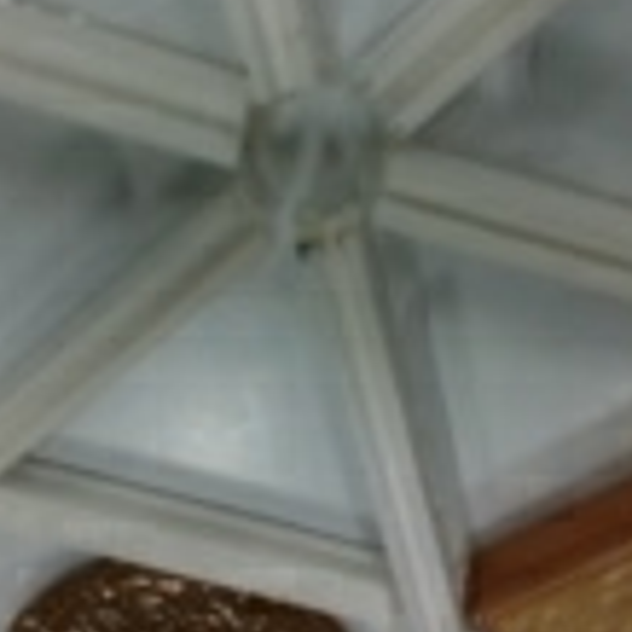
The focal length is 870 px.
Is the surface at x=89, y=536 in excess of 0.08 m from the lens? Reply YES or NO.
YES.
Q: distance between the surface at x=605, y=252 and the surface at x=153, y=95 in m? Just the number.
0.056
please estimate depth for the surface at x=373, y=258
Use m. Just the number.
0.114
What's the distance from my viewpoint to the surface at x=211, y=252 in m? Just the number.
0.110
Please compare the surface at x=605, y=252 and the surface at x=234, y=321 and say which is nearer to the camera.
surface at x=605, y=252
Range to the surface at x=153, y=95 in m? Just the number.
0.101
Say whether the surface at x=107, y=2 is located less than 0.06 m from the camera that shot this. Reply YES or NO.
NO.
